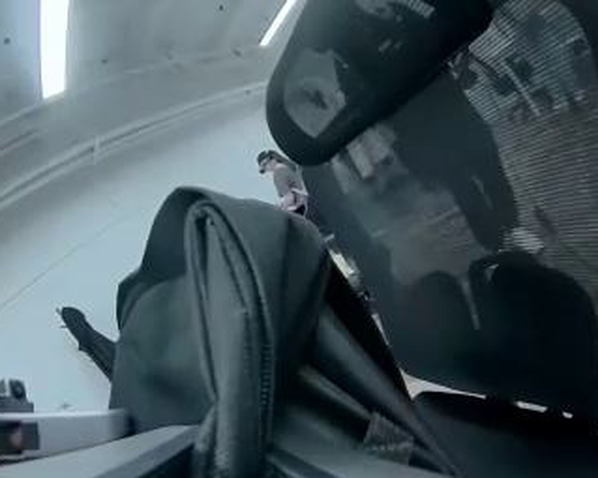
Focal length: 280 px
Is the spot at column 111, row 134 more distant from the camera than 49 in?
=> Yes.
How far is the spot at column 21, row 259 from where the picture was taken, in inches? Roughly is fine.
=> Approx. 75 in.
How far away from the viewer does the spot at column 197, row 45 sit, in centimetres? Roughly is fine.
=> Approx. 402 cm.
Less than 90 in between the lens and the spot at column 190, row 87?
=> No.
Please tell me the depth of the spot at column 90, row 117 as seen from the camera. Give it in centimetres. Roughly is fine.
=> Approx. 263 cm.
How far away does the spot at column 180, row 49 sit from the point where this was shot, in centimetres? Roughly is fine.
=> Approx. 379 cm.
